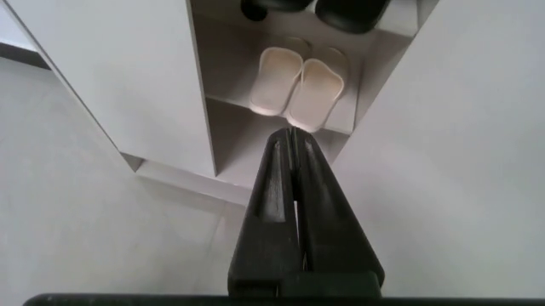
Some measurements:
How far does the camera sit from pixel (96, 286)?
56.3 cm
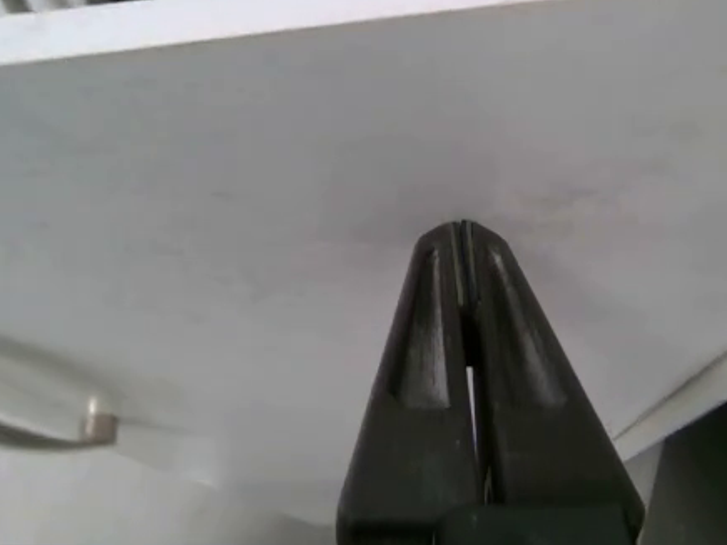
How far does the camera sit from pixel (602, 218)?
12.8 cm
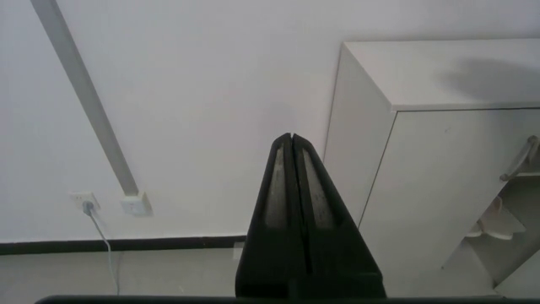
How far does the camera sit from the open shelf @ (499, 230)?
53.2 cm
